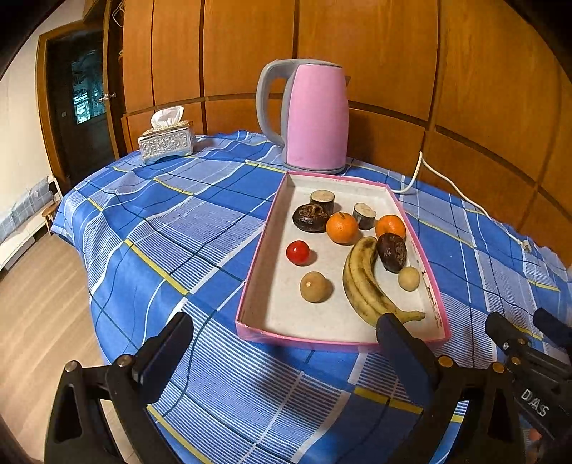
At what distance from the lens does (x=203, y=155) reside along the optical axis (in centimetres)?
55.8

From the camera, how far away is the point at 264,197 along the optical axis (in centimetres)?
36.4

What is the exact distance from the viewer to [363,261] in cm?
21.3

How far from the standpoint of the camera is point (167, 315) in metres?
0.193

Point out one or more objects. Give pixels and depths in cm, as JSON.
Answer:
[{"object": "shallow pink-rimmed tray", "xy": [257, 250], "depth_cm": 22.0}, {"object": "pink kettle", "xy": [315, 118], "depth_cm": 35.9}, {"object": "blue checked tablecloth", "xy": [200, 228], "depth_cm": 29.5}]

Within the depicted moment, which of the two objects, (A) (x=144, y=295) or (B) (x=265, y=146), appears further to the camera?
(B) (x=265, y=146)

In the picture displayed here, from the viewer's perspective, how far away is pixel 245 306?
0.595 feet

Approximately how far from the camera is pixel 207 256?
252 mm

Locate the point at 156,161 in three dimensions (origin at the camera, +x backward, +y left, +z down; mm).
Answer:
(-548, 390, -265)

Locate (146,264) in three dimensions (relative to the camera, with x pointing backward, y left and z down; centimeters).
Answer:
(-23.6, 17.2, 2.0)

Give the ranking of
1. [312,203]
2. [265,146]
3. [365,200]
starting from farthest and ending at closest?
[265,146] > [365,200] > [312,203]

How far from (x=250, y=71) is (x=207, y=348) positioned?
0.745m

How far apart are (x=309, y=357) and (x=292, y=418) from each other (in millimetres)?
55

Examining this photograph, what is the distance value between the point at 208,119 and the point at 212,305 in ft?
2.571

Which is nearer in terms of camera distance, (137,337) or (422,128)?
(137,337)

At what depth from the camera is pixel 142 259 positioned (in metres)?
0.243

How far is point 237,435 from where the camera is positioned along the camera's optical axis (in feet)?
0.391

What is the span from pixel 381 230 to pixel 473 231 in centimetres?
28.4
